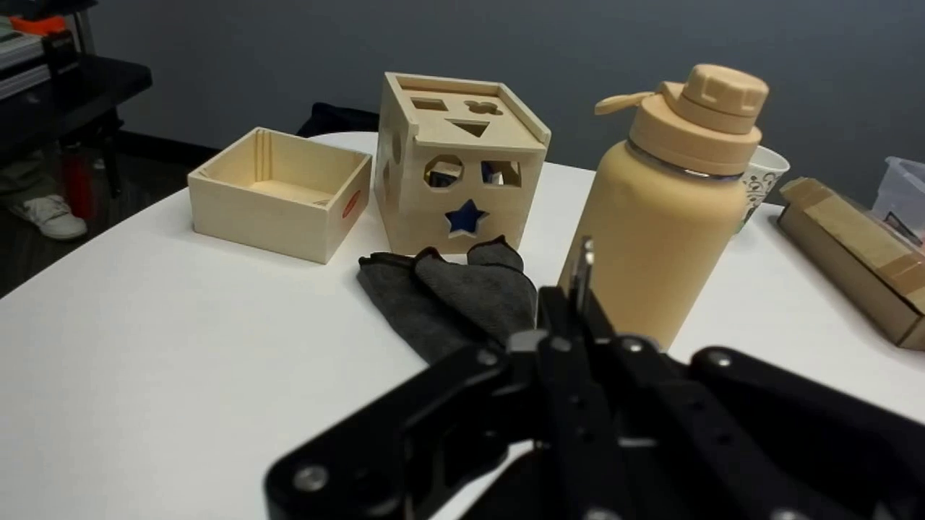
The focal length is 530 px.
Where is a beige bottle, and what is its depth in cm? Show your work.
Position in the image: (666, 199)
Edges: (593, 185), (740, 218)
Span in the image = √((740 - 593)² + (218 - 185)²) = 151 px
Actual span ≈ 8.5 cm
Depth = focal length × actual span / span in the image = 530 × 8.5 / 151 = 29.8 cm
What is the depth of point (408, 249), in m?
0.54
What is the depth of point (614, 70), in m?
1.60
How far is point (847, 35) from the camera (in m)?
1.46
